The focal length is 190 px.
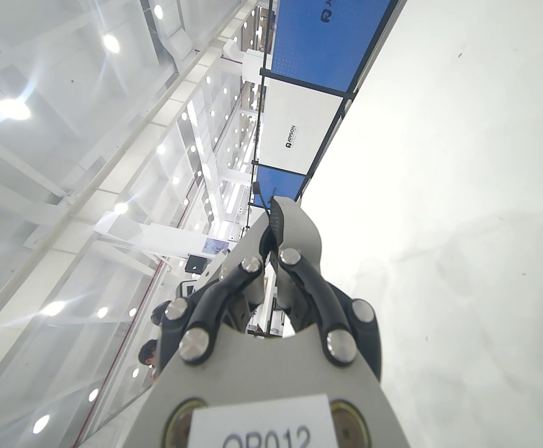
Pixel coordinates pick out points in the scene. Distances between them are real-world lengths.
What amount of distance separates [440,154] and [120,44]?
15.602 feet

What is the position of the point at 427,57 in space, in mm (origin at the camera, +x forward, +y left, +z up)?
(211, -163, 172)

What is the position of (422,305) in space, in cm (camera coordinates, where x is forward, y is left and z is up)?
(15.3, -11.3, -7.6)

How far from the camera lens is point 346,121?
16.87 inches

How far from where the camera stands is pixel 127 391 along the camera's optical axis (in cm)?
425.7

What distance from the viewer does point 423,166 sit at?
18.4 centimetres

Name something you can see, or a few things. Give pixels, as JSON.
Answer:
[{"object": "zip tie", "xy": [264, 200]}]

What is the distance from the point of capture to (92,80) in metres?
2.79

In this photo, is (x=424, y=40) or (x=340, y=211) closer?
(x=424, y=40)

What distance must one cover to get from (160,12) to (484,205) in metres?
5.44

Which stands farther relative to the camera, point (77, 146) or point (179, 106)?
point (179, 106)

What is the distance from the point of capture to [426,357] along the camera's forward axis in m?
0.14

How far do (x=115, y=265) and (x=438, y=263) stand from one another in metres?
4.84

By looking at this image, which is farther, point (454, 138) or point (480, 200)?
point (454, 138)

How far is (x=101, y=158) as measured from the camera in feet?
10.35

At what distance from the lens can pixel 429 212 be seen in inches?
6.51

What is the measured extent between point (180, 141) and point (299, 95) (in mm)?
3551

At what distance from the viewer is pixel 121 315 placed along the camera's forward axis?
398.9cm
